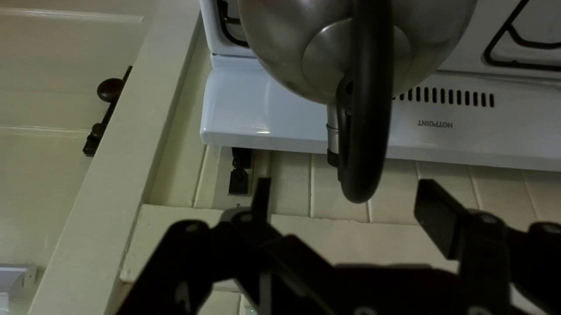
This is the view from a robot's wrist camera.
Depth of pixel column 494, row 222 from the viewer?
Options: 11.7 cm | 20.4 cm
11.7 cm

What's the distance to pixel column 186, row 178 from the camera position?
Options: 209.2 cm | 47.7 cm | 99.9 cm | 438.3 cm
47.7 cm

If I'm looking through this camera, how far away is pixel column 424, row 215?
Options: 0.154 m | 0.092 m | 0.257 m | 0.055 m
0.154 m

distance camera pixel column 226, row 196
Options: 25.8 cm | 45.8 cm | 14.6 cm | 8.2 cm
45.8 cm

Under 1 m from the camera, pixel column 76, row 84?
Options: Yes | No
Yes

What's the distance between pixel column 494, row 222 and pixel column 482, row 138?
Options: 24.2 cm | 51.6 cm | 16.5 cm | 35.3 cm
35.3 cm

